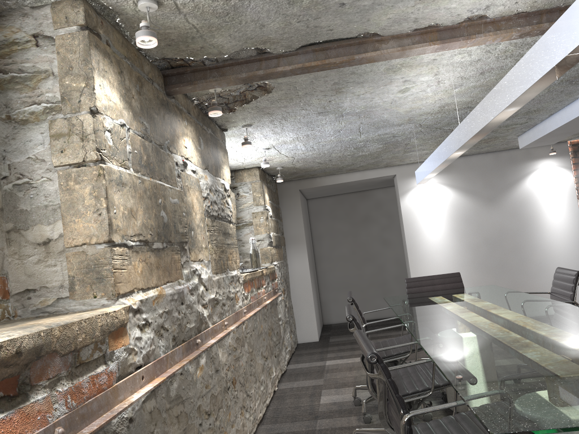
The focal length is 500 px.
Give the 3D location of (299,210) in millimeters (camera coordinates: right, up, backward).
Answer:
(132, 87, -6686)

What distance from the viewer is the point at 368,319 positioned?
7.84 m

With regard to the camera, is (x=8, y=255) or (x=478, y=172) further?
(x=478, y=172)

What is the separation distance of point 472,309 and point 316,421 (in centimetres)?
135

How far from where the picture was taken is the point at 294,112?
3.49 meters

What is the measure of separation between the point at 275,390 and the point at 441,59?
305cm

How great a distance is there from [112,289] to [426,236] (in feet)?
17.6

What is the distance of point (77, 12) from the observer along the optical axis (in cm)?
172

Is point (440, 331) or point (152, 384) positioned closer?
point (152, 384)

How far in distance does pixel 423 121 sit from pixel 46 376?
3705 millimetres

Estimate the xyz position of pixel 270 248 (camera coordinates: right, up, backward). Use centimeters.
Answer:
(-20, -33, -534)

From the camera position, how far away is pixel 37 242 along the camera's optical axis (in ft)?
5.58

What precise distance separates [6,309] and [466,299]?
2821 millimetres

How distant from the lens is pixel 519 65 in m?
1.75

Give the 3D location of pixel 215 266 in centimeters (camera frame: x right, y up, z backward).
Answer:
(-44, -29, -298)

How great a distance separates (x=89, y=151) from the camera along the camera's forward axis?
1.68 meters

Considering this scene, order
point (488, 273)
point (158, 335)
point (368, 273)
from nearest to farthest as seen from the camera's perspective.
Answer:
point (158, 335) < point (488, 273) < point (368, 273)

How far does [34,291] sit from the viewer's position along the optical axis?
5.53ft

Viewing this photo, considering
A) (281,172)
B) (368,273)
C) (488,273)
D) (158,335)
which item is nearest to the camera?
(158,335)

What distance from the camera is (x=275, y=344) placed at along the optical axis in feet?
15.5

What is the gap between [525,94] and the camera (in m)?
1.77

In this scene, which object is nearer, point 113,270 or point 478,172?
point 113,270

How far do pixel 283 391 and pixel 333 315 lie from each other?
3616 millimetres
